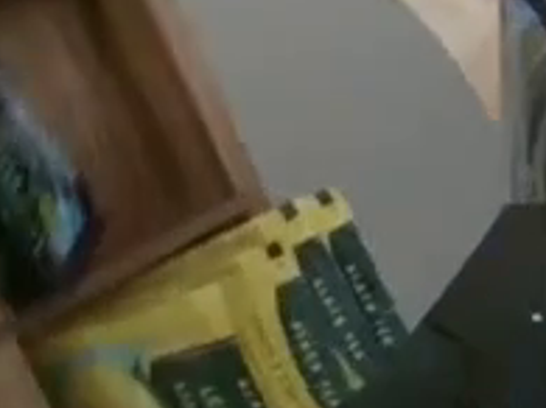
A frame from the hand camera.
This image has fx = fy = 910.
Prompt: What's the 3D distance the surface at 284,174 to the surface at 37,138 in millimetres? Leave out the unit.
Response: 105

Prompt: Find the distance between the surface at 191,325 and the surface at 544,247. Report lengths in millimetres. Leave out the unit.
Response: 128

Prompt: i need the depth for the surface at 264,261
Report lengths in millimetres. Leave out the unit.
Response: 230

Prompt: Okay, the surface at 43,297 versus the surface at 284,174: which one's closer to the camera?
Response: surface at 43,297

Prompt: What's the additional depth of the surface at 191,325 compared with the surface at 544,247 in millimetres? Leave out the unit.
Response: 119

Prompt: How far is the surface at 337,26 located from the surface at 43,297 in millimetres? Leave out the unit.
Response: 157

